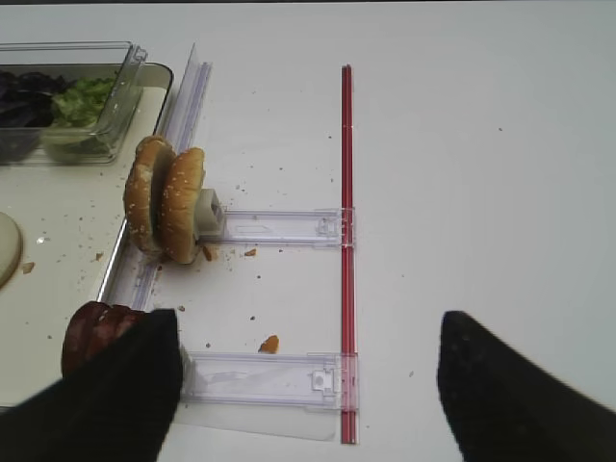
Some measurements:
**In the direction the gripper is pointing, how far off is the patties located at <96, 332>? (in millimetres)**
146

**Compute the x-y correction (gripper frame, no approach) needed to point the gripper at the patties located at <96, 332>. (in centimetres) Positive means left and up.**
[13.0, -9.9]

